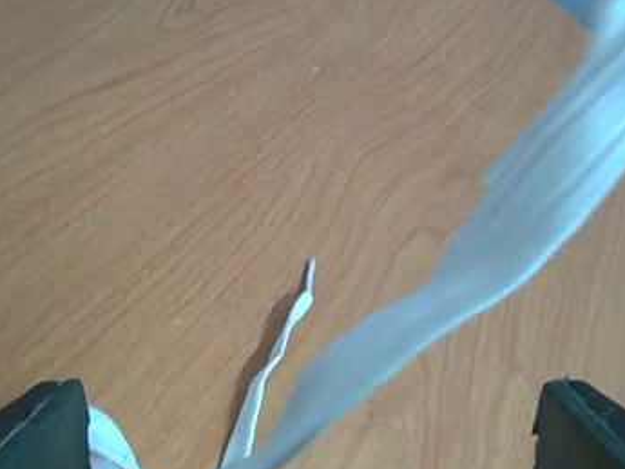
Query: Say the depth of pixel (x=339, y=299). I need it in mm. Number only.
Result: 296
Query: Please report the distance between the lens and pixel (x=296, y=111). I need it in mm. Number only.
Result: 341
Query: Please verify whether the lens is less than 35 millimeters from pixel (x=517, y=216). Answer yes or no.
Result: no
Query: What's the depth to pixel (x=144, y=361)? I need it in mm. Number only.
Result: 242
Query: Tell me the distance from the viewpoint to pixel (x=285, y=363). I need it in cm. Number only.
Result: 26.9
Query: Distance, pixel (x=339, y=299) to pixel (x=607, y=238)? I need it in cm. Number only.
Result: 20.3
